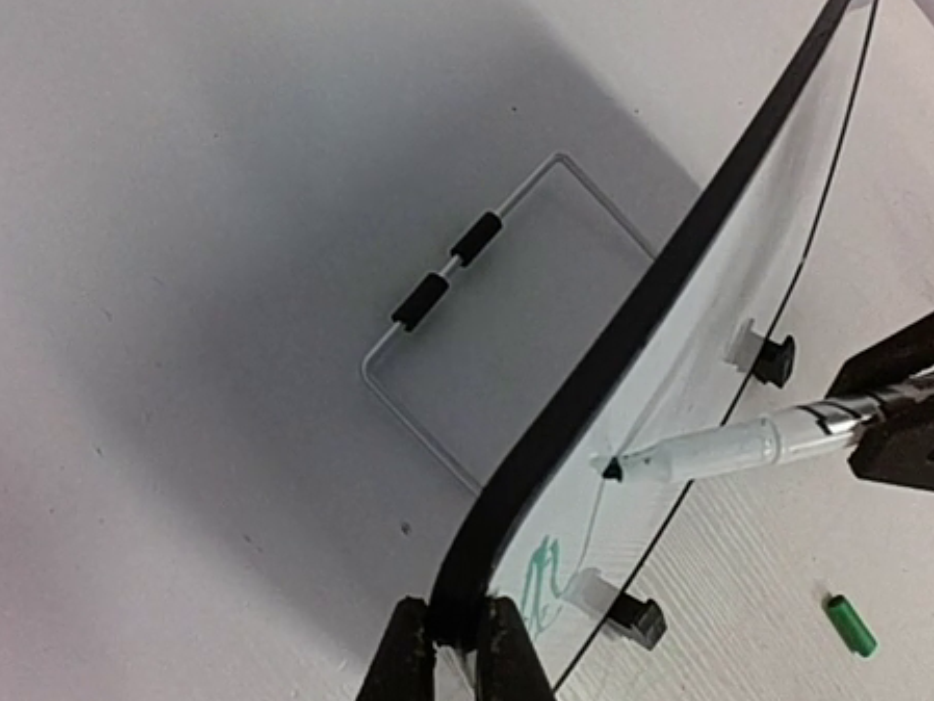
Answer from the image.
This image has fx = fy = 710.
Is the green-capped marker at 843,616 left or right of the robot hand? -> Right
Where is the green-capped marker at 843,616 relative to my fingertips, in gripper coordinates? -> 20.4 centimetres to the right, 21.9 centimetres down, 13.7 centimetres forward
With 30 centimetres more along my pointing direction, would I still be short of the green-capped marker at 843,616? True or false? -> False
